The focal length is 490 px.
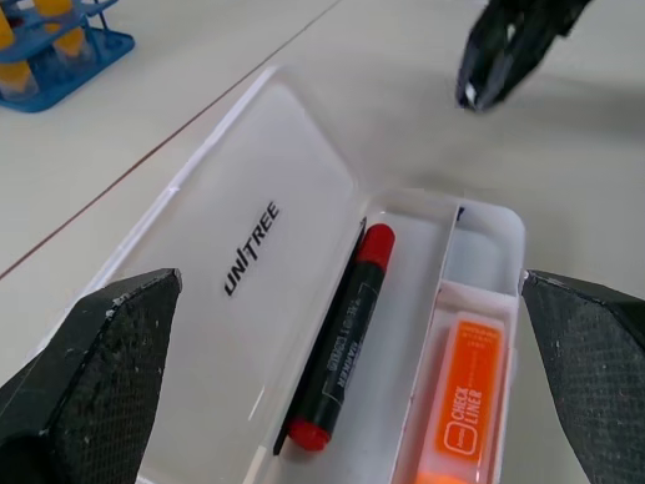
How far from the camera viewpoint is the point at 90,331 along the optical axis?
6.7 centimetres

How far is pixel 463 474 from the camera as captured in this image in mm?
181

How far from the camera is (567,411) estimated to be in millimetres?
86

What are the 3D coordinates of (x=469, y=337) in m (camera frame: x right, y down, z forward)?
(0.065, 0.043, 0.221)

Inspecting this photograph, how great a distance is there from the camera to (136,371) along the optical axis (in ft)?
0.250

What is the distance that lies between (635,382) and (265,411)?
0.485ft

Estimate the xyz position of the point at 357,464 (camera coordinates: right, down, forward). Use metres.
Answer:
(0.014, 0.090, 0.197)

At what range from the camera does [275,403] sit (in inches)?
7.68

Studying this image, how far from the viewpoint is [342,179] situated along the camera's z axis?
10.68 inches

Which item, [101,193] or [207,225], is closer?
[207,225]

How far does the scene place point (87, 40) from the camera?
0.410 meters

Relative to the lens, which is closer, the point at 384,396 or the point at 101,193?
the point at 384,396

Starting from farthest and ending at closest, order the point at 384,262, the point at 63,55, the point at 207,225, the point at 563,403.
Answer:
the point at 63,55, the point at 384,262, the point at 207,225, the point at 563,403

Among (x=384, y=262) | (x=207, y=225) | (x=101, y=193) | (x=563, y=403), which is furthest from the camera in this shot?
(x=101, y=193)

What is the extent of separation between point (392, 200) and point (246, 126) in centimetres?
10.7

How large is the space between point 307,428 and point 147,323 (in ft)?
0.408

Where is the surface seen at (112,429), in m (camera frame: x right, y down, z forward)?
(-0.030, 0.027, 0.068)

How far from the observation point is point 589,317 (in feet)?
0.259

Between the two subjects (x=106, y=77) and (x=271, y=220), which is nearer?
(x=271, y=220)

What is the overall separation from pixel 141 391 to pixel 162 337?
0.041 ft

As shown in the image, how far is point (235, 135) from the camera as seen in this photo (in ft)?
0.705

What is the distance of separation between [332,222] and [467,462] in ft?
0.422
